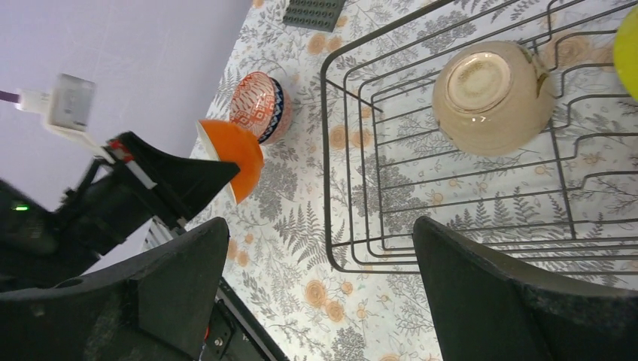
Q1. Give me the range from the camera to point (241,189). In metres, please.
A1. 0.399 m

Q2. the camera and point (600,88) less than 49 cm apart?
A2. Yes

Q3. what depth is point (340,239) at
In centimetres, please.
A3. 47.2 cm

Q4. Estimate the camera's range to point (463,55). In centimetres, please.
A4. 31.2 cm

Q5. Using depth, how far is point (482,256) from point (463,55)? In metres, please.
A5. 0.277 m

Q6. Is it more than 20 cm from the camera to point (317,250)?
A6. Yes

